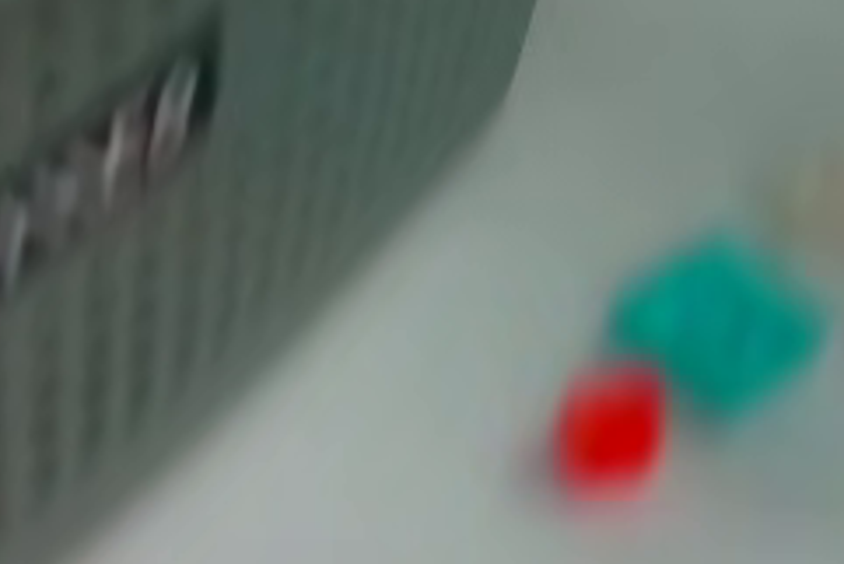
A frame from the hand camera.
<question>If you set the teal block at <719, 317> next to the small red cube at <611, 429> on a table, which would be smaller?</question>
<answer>small red cube</answer>
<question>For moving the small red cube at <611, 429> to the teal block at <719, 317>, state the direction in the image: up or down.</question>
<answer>up</answer>
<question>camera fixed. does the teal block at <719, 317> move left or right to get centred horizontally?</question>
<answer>left</answer>
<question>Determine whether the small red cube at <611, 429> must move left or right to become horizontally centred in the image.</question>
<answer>left</answer>
